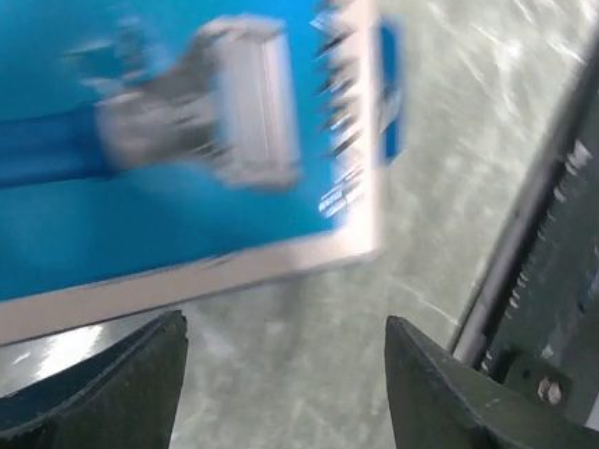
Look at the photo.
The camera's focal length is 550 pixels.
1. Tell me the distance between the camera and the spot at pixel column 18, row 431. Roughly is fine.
approximately 0.07 m
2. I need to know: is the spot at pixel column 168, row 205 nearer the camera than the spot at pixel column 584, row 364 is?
yes
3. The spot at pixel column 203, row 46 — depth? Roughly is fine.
approximately 0.15 m
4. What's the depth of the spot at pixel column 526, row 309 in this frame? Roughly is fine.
approximately 0.30 m
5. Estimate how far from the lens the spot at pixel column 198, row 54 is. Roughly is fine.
approximately 0.15 m
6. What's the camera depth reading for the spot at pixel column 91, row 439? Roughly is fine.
approximately 0.08 m
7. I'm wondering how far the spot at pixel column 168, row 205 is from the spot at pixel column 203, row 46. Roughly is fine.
approximately 0.04 m
